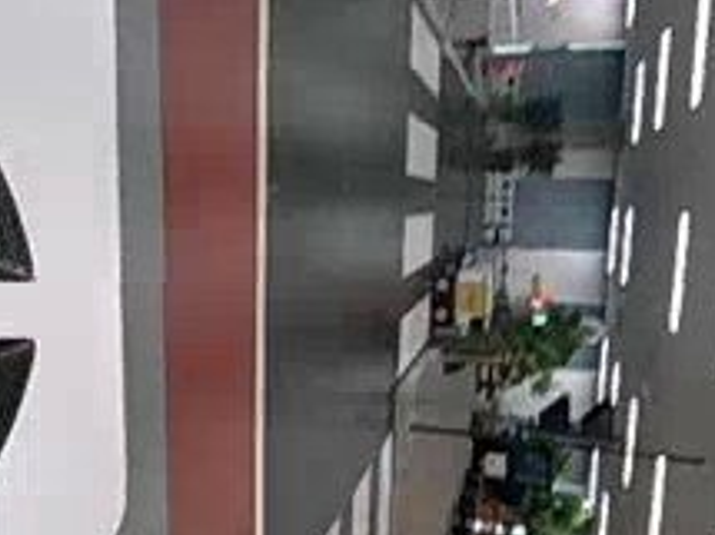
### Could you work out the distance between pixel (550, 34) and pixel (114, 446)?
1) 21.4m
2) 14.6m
2

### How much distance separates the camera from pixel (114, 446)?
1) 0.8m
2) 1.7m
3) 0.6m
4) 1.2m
3

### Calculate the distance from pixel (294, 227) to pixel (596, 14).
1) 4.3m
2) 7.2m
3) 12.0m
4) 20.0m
3

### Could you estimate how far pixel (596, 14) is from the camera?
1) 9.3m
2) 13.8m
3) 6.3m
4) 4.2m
2

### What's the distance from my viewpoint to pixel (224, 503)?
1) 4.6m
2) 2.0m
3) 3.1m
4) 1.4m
3

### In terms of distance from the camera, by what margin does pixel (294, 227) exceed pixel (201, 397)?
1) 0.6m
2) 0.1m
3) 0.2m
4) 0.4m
1

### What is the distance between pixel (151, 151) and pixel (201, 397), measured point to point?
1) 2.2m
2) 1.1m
2

